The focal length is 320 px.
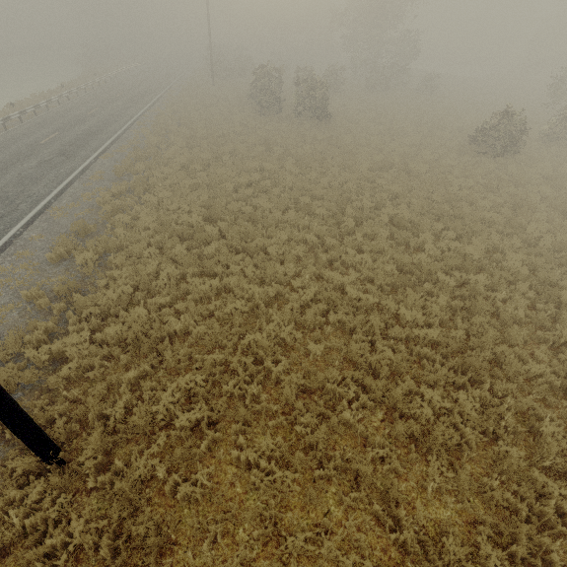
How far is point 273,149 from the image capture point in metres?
19.7

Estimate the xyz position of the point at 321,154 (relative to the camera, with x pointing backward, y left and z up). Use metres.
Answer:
(-19.36, -2.41, 8.08)

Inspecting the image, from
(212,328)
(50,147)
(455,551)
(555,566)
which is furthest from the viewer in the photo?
(50,147)

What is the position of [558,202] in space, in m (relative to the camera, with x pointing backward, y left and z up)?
(-13.79, -12.24, 3.61)

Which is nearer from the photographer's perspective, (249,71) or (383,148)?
(383,148)

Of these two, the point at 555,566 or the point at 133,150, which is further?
the point at 133,150

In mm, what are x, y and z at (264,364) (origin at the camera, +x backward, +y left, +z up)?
(-7486, 433, -1884)

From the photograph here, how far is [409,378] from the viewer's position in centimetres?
715

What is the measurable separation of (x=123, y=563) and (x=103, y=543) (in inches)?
19.9

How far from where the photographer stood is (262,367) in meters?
7.56

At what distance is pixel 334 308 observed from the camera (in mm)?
9090

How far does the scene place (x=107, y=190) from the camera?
14000 mm

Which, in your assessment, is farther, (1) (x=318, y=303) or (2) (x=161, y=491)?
(1) (x=318, y=303)

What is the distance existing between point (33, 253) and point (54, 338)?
4366mm

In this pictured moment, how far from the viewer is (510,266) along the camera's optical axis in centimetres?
1044

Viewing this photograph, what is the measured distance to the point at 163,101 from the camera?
30.0 metres

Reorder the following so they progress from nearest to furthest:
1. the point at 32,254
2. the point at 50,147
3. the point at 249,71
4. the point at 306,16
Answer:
the point at 32,254
the point at 50,147
the point at 249,71
the point at 306,16

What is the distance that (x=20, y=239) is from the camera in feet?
37.1

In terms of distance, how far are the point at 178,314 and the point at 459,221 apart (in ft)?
37.4
